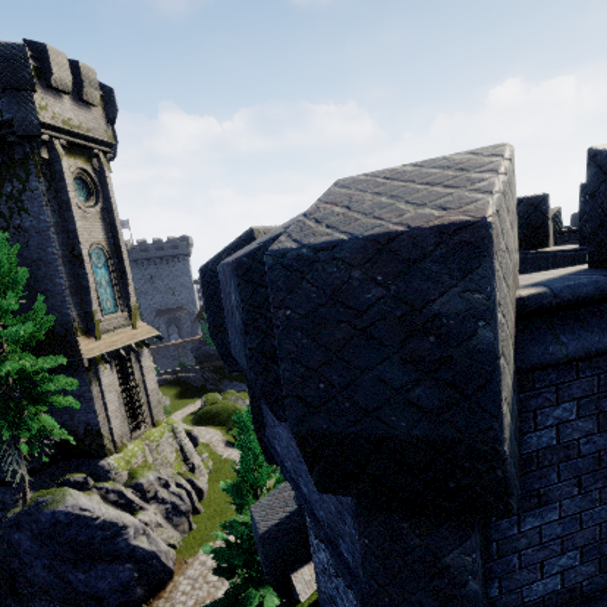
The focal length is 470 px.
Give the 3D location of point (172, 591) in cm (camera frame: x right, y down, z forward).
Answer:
(-646, 1420, 2166)

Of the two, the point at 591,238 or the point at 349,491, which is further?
the point at 591,238

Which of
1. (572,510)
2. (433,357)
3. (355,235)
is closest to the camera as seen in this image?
(433,357)

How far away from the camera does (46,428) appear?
18.9m

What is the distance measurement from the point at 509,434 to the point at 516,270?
121cm

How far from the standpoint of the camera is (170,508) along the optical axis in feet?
81.4

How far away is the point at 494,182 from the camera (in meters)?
2.73

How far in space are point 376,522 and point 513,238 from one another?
2.21m

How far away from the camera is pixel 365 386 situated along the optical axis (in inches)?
109

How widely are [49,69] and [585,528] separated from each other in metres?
28.1

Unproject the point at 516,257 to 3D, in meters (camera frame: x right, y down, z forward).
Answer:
(1.47, -0.30, 3.27)

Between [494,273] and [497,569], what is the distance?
7.43 feet

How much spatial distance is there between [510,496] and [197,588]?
23.9 m

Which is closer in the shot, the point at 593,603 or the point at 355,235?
the point at 355,235

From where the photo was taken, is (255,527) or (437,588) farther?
(255,527)

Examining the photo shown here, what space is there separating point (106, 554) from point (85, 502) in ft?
9.06

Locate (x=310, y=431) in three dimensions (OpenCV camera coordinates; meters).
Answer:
(0.04, 0.86, 3.02)

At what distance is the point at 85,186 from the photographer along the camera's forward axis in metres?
27.0

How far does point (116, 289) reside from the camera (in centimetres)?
2767

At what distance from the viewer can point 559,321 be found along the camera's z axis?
10.6ft

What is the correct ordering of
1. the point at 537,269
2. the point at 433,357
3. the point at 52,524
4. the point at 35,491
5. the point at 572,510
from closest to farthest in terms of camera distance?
1. the point at 433,357
2. the point at 572,510
3. the point at 537,269
4. the point at 52,524
5. the point at 35,491

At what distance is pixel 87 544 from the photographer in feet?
65.3

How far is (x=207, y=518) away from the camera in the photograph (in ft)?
88.0
